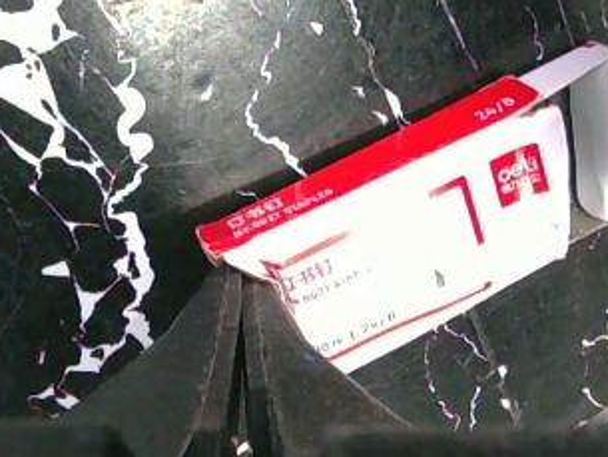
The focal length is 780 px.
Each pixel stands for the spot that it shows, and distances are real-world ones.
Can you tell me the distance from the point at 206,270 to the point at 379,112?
44 mm

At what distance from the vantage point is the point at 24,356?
0.14m

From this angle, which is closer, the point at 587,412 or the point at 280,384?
the point at 280,384

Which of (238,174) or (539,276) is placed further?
(539,276)

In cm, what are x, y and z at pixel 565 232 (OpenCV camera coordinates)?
(5.1, 0.1, 15.7)

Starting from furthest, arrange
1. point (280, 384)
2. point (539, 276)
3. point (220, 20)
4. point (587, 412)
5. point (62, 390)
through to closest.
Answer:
point (587, 412), point (539, 276), point (62, 390), point (220, 20), point (280, 384)

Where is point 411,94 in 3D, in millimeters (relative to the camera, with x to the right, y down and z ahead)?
(20, -25, 148)

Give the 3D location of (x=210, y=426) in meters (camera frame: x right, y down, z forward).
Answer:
(-0.009, 0.020, 0.078)

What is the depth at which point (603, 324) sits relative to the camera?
0.657 feet

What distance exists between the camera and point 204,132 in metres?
0.14

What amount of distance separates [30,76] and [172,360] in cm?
5.2

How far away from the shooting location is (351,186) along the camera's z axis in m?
0.14

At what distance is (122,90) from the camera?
12.5 centimetres

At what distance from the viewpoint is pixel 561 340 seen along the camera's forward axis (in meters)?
0.20

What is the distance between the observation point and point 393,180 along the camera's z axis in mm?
139

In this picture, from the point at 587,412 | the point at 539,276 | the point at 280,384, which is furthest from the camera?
the point at 587,412

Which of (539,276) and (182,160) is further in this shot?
(539,276)

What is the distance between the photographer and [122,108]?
4.99 inches

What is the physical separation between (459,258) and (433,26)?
43mm

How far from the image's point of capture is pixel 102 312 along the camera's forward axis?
14.3cm
